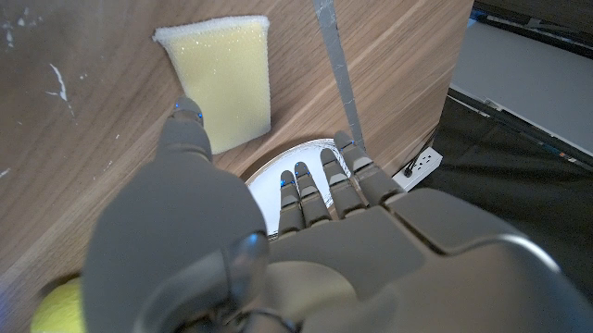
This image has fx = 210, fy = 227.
Of the surface at (83, 174) and the surface at (66, 45), the more remote from the camera is the surface at (83, 174).
The image puts the surface at (71, 183) at a depth of 180 millimetres.
Of the surface at (524, 221) and the surface at (364, 95), the one sitting further away is the surface at (524, 221).
The image puts the surface at (525, 228) at a depth of 508 millimetres.
The surface at (294, 24) appears at a camera distance of 191 millimetres.
The Euclidean distance from the surface at (524, 221) to the surface at (83, 174) measures 838 millimetres.
The Euclidean distance from the surface at (71, 183) to the surface at (294, 24) measures 237 millimetres.
